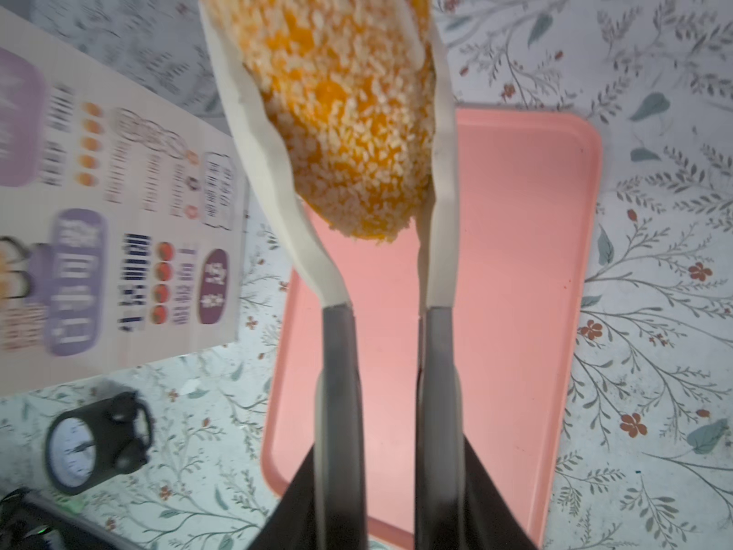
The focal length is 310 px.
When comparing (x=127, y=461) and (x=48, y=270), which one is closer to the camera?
(x=48, y=270)

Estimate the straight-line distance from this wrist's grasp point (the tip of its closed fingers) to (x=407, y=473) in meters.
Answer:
0.234

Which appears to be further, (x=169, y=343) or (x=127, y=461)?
(x=127, y=461)

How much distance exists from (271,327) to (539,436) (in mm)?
278

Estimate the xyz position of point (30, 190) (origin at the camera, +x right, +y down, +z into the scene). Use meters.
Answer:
(-0.204, -0.048, 0.204)

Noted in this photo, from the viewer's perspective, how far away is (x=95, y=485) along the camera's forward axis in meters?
0.384

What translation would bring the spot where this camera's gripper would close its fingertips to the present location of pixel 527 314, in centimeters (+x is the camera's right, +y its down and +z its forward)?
(13.5, -1.6, 16.5)

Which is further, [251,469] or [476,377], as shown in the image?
[251,469]

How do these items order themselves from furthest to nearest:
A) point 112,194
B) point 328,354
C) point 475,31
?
point 475,31 → point 112,194 → point 328,354

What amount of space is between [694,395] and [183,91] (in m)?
0.600

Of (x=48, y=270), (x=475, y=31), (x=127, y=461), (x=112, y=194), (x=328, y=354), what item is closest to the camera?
(x=328, y=354)

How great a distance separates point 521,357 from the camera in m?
0.261

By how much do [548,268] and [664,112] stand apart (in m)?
0.155

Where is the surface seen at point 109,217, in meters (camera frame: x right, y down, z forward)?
(-0.187, -0.039, 0.241)

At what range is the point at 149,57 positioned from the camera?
423 mm

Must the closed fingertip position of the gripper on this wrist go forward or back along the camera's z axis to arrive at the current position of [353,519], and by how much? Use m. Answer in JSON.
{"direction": "back", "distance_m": 0.032}

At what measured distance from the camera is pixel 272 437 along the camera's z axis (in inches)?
13.19

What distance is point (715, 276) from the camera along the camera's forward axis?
22.0 cm

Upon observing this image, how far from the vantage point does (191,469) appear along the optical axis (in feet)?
1.227

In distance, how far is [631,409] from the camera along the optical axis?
0.235 m

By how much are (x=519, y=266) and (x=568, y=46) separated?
195mm

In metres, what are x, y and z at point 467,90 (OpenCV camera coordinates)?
(0.099, -0.169, 0.289)

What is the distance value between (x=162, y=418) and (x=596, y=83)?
565 mm

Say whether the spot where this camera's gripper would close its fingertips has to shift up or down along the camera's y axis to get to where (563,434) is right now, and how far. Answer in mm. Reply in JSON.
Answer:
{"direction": "down", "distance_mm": 79}

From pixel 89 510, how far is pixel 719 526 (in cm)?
65.4

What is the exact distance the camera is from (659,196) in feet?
0.767

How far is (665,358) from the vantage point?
229mm
